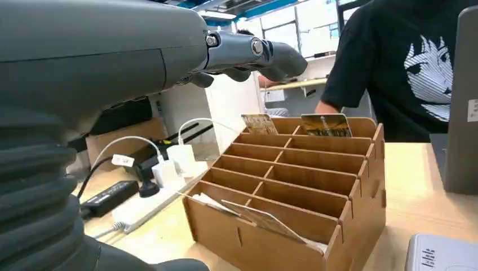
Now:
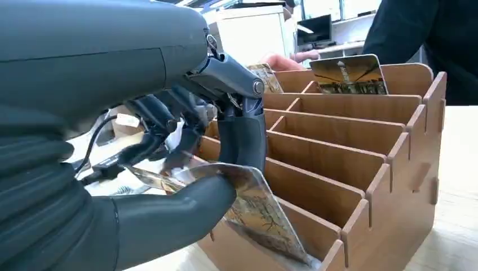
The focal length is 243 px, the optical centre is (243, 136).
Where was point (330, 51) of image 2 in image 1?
[292, 87]
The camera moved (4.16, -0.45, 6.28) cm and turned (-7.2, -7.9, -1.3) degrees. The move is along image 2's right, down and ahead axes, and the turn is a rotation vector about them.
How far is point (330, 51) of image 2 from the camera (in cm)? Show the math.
In image 1: (292, 87)
Lens distortion: small
Corrected for the turn = (292, 87) rotated by (7.2, 7.9, 1.3) degrees = (332, 53)
Disparity in x = 332 - 330 = 2 px, too small to triangulate
Depth by eye ≈ 215.3 cm
